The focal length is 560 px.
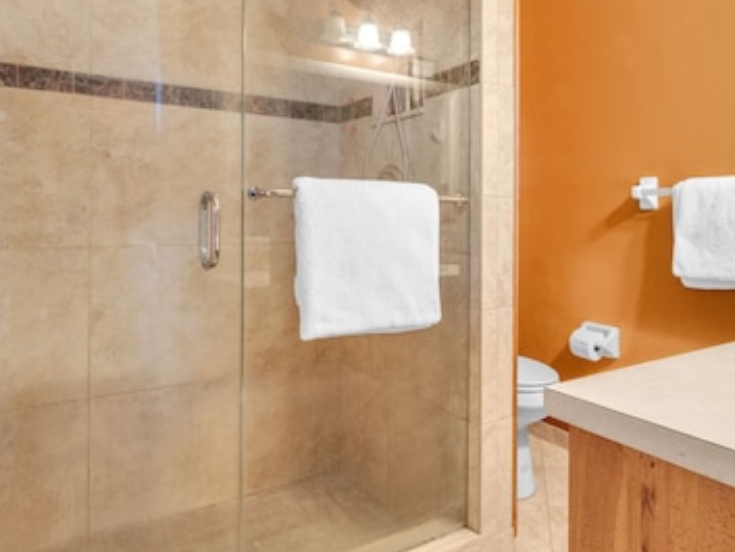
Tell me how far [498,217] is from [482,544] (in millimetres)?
889

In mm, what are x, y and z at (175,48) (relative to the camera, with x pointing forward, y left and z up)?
(1749, 586, 709)

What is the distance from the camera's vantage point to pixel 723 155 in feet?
5.53

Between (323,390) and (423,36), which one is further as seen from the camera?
(323,390)

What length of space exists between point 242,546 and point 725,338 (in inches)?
61.0

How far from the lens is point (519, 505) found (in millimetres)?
1917

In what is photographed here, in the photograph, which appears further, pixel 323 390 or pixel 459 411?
pixel 323 390

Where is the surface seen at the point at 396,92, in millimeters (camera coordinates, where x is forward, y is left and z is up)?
(1585, -89, 533)

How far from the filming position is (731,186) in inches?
61.4

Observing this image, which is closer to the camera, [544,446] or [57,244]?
[57,244]

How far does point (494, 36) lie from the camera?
148 cm

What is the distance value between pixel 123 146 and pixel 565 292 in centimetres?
171

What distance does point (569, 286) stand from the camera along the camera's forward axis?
2.27 meters

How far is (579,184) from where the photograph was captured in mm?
2176

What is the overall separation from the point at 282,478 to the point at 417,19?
1489mm

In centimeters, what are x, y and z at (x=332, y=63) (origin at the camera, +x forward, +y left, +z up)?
(161, 10, 62)

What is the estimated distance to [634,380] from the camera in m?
0.75

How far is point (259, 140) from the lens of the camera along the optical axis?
1.59 metres

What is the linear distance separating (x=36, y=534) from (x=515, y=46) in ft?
6.29

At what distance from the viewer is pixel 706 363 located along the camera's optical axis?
823 millimetres

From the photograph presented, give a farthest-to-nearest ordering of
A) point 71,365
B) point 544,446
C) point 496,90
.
point 544,446, point 71,365, point 496,90

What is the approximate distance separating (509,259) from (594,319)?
0.81m

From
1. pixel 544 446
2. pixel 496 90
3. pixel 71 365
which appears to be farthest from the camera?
pixel 544 446
